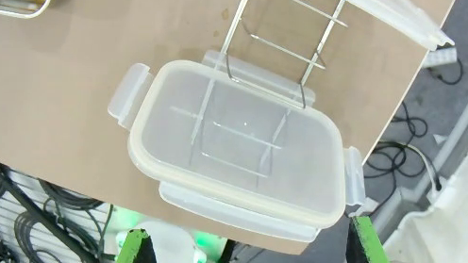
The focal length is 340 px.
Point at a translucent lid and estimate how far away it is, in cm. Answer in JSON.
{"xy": [240, 151], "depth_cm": 27.2}
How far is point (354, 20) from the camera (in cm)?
32.8
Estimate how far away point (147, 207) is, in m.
0.447
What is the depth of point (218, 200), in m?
0.237
